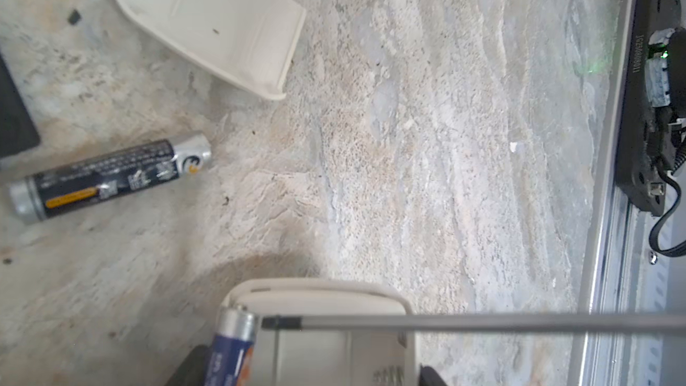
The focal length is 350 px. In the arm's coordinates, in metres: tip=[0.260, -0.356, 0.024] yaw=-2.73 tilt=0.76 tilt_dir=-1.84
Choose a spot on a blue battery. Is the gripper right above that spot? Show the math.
Blue battery: pixel (228, 367)
Spot straight below the gripper: (270, 343)
Gap right in the image: about -0.024 m
Gap up in the image: about 0.009 m, after correcting for the viewing angle (in raw pixels, the point is below the landing spot)
Image right, in the arm's axes = (cos(yaw), sin(yaw)) = (cos(-2.73), sin(-2.73)) = (-0.916, -0.400)
Image up, in the arm's axes = (-sin(yaw), cos(yaw)) = (0.400, -0.916)
Move = gap right * image right + gap up * image up = -0.024 * (-0.916, -0.400) + 0.009 * (0.400, -0.916) = (0.026, 0.001) m
Goal = tip + move = (0.260, -0.356) + (0.026, 0.001) = (0.286, -0.355) m
Length of the move = sqrt(0.026^2 + 0.001^2) = 0.026 m
Lined up (within 0.02 m)? 0.026 >= 0.02, so no
